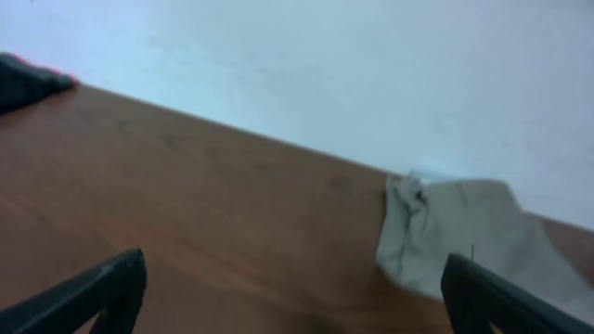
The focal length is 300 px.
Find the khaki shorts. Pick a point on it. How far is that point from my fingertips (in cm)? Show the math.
Where the fingertips would meet: at (293, 276), depth ≈ 9.5 cm
Khaki shorts: at (464, 233), depth ≈ 47.1 cm
Forward = object depth - fingertip depth = 47.1 - 9.5 = 37.6 cm
Right of the fingertips ≈ 26.8 cm
Down from the fingertips ≈ 7.2 cm
Total distance = √(forward² + right² + down²) = √(37.6² + 26.8² + 7.2²) = 46.7 cm
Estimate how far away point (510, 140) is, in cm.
53.5
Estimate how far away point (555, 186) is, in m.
0.56
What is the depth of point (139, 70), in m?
0.64
